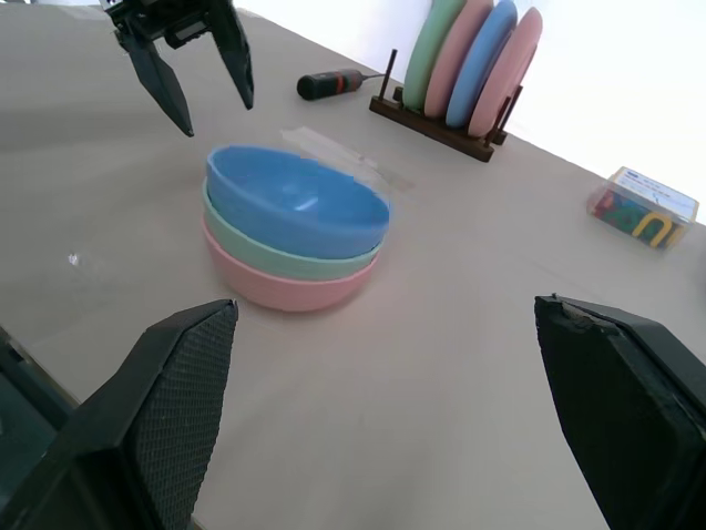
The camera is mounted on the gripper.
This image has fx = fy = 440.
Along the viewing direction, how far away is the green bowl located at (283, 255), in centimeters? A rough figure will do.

27

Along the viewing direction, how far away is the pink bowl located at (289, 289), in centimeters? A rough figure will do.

29

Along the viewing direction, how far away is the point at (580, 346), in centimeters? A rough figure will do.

8

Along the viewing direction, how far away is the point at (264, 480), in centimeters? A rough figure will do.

23

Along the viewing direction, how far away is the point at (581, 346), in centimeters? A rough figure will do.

8

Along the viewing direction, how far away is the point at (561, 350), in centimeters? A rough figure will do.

9

